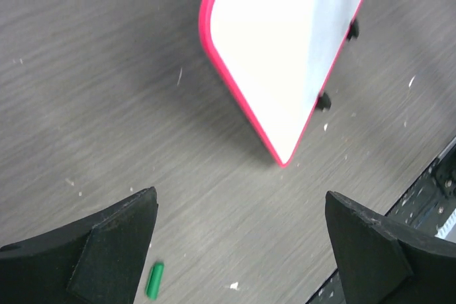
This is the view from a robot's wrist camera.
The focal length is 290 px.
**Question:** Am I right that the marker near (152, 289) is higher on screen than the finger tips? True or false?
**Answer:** false

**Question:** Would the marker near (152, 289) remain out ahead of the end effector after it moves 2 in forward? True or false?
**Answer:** false

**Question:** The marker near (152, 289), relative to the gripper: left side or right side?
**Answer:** left

